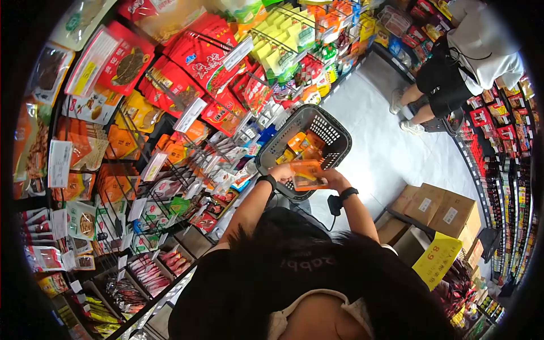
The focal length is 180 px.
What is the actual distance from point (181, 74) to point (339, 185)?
0.601 metres

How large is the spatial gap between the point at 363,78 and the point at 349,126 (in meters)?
0.549

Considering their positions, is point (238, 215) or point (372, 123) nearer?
point (238, 215)

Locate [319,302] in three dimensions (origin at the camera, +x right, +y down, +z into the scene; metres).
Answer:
(0.047, 0.150, 0.159)

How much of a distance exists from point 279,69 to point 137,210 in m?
0.670

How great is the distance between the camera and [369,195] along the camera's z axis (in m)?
1.328

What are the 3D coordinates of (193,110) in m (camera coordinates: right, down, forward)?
(-0.178, -0.132, 0.316)

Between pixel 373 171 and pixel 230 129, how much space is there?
1189mm

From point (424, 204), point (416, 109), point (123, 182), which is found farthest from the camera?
point (416, 109)

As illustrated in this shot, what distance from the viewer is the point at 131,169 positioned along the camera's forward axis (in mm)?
537

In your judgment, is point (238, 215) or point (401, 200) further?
point (401, 200)

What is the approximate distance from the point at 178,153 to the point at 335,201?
0.687m

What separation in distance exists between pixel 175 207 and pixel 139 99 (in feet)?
2.433

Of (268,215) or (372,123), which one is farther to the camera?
(372,123)

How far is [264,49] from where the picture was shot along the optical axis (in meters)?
0.515

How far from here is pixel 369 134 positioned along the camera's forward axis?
1.321 m

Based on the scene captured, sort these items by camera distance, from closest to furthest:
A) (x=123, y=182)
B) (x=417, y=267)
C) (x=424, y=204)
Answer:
(x=123, y=182) → (x=417, y=267) → (x=424, y=204)

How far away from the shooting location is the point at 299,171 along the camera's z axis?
0.657 m

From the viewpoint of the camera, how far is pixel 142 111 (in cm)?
41.2

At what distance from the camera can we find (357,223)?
0.424 meters

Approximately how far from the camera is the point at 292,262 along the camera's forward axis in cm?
24.5

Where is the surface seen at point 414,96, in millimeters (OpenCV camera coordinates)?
(1039, -588, 939)

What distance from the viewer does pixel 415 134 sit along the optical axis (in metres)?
1.220
